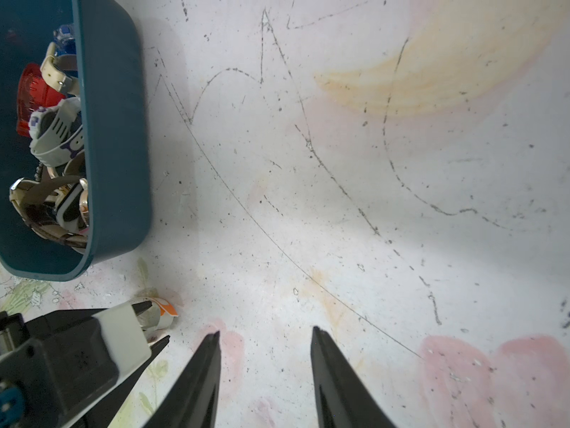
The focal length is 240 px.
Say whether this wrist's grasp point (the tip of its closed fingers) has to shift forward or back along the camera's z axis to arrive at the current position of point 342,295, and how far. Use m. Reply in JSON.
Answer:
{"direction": "forward", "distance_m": 0.079}

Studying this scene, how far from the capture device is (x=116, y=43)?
182mm

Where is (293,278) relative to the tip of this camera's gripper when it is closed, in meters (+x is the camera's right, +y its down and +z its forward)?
(0.014, -0.003, 0.090)

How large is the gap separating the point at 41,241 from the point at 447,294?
14.57 inches

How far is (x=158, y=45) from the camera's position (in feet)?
0.69

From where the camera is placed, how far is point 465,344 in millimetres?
155

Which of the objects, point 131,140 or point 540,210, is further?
point 131,140

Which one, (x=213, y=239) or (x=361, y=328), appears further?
(x=213, y=239)

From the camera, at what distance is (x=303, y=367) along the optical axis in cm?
18.8

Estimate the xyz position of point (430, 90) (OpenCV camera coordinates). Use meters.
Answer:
(0.086, -0.069, 0.150)

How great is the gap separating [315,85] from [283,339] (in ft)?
0.59

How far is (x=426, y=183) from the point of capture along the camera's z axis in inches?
6.10

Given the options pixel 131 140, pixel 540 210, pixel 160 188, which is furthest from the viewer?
pixel 160 188

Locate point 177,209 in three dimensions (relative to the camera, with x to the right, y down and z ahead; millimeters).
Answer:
(-100, -4, 215)

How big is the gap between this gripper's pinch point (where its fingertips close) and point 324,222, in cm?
9.7

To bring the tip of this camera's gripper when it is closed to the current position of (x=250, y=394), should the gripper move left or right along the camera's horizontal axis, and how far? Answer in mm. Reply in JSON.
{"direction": "left", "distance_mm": 22}

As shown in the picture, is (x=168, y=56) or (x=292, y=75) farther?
(x=168, y=56)

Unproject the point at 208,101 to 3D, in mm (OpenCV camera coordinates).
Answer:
(-65, -90, 197)

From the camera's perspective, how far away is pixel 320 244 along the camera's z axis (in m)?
0.18

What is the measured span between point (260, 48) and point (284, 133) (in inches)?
2.54

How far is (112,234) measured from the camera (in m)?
0.18

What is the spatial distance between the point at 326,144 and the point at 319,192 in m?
0.03

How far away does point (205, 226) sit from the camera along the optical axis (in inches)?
8.15

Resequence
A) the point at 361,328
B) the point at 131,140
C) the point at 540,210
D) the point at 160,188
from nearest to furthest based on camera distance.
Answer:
the point at 540,210, the point at 361,328, the point at 131,140, the point at 160,188

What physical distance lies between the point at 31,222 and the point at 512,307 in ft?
1.14

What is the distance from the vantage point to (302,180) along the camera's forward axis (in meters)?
0.18

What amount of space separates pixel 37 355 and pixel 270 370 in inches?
5.99
